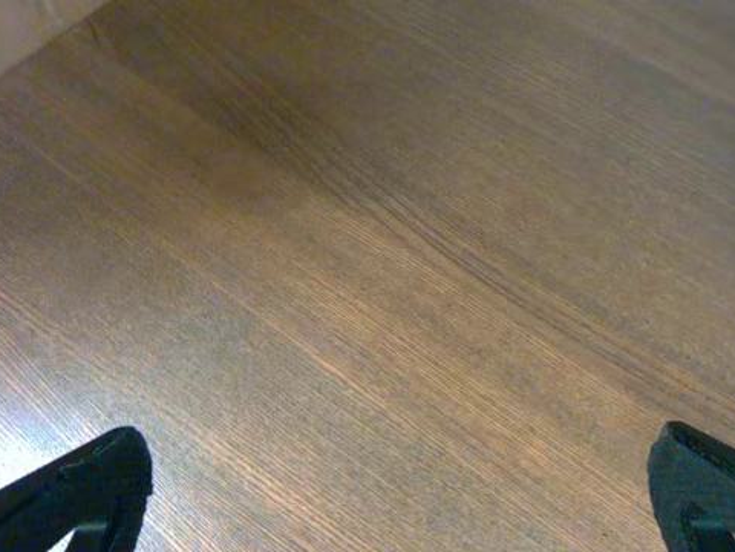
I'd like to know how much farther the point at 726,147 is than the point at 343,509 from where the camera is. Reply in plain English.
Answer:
About 0.094 meters further away.
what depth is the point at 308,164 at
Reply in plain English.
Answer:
Somewhere near 0.378 meters.
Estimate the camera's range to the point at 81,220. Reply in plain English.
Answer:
It's about 0.363 meters away.
